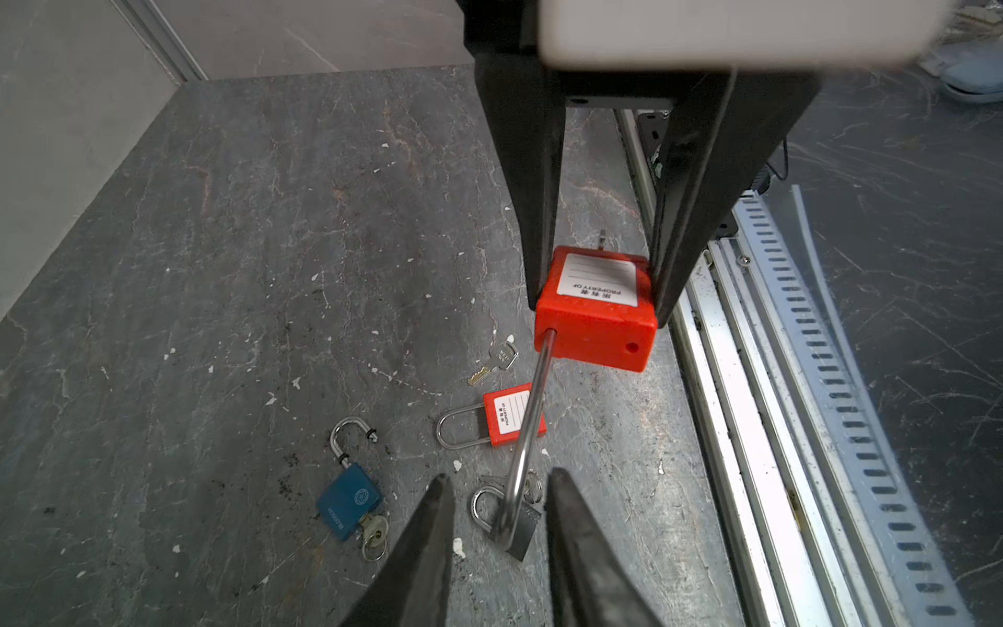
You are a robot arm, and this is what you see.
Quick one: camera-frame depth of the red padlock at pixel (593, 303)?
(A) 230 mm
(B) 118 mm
B
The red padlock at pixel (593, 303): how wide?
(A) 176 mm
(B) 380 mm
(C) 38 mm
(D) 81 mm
C
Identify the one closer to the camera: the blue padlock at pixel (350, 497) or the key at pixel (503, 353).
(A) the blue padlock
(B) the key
A
